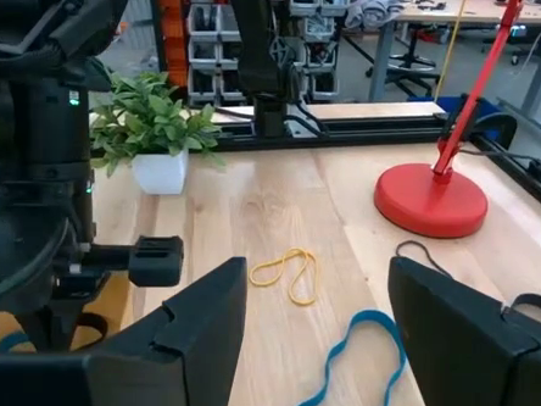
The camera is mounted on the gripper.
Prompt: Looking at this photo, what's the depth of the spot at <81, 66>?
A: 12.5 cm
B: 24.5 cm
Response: B

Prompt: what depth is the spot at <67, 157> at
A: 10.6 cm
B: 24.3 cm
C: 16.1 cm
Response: B

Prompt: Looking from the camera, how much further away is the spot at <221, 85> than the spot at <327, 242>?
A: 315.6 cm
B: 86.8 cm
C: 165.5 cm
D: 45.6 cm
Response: C

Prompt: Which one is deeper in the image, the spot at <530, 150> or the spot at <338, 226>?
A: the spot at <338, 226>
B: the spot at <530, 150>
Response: B

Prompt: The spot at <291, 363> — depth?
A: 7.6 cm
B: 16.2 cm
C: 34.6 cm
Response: C

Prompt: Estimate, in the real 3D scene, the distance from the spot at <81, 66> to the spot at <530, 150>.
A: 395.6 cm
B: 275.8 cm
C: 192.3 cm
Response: B

